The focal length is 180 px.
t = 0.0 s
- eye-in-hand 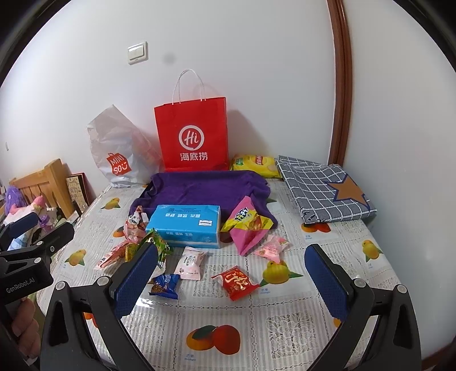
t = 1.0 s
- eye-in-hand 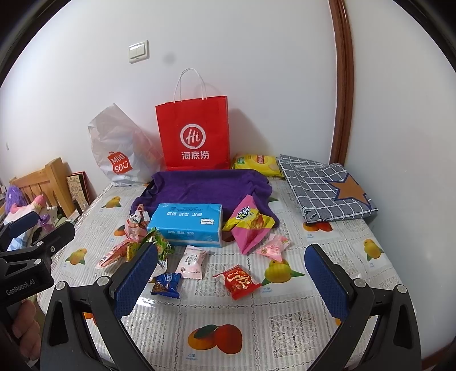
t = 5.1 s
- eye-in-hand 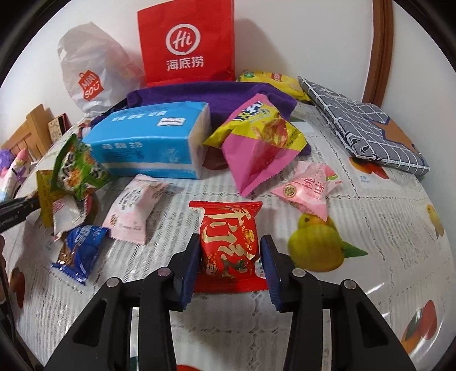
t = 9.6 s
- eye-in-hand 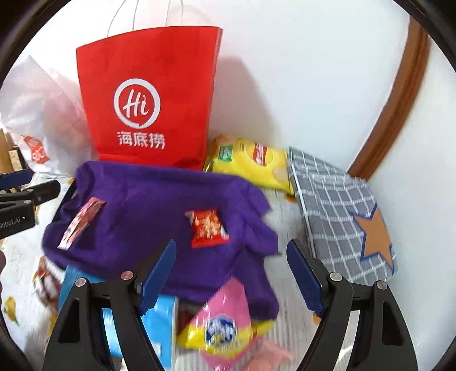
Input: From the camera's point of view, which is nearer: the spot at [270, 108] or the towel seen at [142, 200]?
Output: Pretty sure it's the towel seen at [142, 200].
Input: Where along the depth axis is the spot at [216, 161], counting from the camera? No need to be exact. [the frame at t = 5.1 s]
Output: 8 in from the camera.
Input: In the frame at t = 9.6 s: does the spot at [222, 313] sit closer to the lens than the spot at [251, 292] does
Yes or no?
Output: Yes
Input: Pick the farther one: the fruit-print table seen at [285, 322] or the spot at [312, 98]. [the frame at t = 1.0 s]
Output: I'd go with the spot at [312, 98].
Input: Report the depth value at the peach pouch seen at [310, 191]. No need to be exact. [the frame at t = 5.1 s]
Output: The peach pouch seen at [310, 191] sits about 5 in away.
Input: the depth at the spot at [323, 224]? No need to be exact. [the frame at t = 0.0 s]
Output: Somewhere near 16 in.
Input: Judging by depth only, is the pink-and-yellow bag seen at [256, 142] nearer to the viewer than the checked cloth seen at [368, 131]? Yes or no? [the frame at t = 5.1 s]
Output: Yes
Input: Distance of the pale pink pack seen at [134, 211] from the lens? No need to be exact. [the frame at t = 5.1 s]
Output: Around 5 in.
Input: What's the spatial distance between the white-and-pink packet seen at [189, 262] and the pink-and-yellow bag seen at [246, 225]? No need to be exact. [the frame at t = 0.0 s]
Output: About 5 in apart.
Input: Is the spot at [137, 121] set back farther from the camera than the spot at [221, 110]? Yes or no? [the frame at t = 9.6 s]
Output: No
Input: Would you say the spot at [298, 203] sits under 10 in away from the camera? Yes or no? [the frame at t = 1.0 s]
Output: No
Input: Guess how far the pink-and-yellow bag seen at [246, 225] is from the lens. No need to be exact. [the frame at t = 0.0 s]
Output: About 14 in.
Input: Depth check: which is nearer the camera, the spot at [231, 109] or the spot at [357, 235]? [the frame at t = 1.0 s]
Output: The nearer one is the spot at [357, 235].
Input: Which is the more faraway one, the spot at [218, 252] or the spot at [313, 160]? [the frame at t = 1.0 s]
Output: The spot at [313, 160], by depth.
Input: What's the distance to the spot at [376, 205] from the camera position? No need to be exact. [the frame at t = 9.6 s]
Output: The depth is 13 in.
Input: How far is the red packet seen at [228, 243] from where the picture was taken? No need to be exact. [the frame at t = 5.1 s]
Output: It's about 4 in away.
